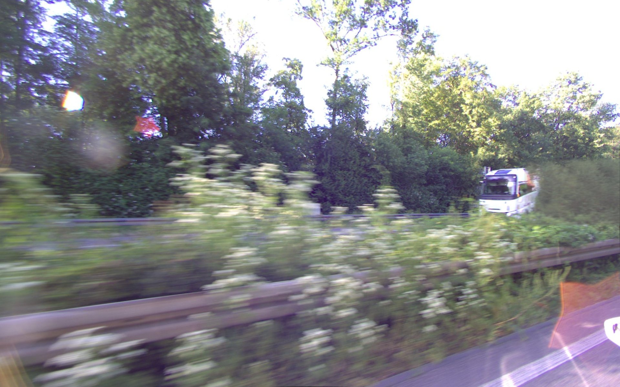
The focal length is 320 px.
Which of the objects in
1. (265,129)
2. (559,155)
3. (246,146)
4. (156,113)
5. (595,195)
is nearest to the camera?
(156,113)

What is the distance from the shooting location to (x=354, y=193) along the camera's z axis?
2377cm

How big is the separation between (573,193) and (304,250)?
28332mm

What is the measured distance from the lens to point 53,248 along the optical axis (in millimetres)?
10106

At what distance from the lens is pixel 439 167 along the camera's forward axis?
1134 inches

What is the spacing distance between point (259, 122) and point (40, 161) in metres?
10.6

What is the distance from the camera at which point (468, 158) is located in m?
29.4

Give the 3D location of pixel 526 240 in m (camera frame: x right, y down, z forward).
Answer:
(3.27, 0.65, 4.84)

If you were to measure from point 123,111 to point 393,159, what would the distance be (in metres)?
20.2

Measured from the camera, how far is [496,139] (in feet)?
127

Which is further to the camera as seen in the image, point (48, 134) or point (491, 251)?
point (48, 134)

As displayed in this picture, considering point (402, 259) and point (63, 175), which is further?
point (63, 175)

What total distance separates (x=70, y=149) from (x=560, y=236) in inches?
754

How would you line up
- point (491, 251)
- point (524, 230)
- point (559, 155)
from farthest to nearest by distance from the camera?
point (559, 155) > point (524, 230) > point (491, 251)

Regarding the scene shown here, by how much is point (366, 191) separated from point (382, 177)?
6.63ft

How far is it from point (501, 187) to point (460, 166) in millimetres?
5845

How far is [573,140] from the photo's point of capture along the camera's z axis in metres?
43.3

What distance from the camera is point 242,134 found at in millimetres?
18926

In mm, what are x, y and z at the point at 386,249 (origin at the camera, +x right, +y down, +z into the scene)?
(706, 494, 3020)

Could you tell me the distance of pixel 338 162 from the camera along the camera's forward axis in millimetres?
23660

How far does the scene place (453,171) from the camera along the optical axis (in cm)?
2900

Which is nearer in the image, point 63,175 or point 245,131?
point 63,175

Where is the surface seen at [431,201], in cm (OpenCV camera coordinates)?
(1038, 43, 2778)
